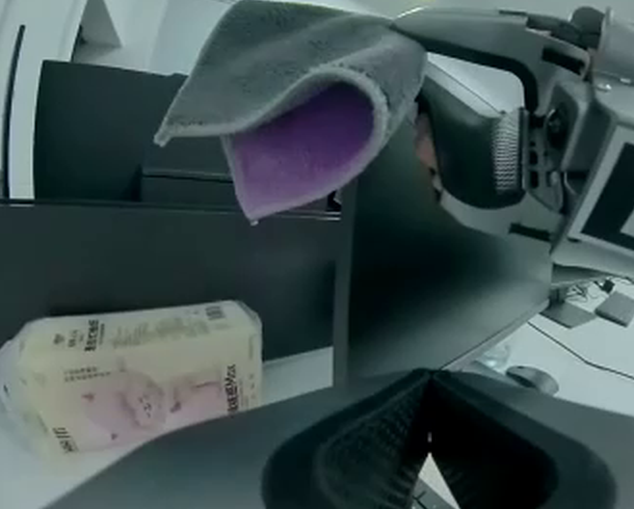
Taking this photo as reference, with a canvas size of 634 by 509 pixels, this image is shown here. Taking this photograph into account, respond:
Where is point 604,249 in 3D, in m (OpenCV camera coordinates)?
(0.106, 0.001, 0.074)

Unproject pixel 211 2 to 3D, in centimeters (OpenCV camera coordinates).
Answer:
(-104.3, -198.2, 200.4)

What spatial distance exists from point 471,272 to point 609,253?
0.23 meters

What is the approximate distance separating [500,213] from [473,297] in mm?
233

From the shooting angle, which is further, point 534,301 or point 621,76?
point 534,301

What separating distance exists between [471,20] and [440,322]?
0.27 meters

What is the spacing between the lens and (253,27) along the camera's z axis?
0.14 meters

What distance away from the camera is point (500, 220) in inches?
4.40

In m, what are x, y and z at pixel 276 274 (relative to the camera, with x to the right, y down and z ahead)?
(-0.062, 0.031, 0.466)

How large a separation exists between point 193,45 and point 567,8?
4.01 metres

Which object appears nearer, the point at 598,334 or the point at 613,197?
the point at 613,197

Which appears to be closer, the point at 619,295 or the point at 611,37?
the point at 611,37

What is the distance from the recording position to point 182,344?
33.4 centimetres

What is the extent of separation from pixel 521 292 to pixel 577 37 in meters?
0.41

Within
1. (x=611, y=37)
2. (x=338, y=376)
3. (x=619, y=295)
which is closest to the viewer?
(x=611, y=37)

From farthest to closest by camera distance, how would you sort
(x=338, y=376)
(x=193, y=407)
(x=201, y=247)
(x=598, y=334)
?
(x=598, y=334), (x=201, y=247), (x=193, y=407), (x=338, y=376)

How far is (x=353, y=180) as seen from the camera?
7.73 inches

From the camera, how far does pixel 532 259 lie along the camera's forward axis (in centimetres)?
40.1

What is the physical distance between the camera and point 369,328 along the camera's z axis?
22.6 centimetres

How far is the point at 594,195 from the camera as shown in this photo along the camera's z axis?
6.4 cm

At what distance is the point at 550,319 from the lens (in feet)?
2.20

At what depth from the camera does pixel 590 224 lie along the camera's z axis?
2.81 inches

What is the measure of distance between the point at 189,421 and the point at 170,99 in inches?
17.77
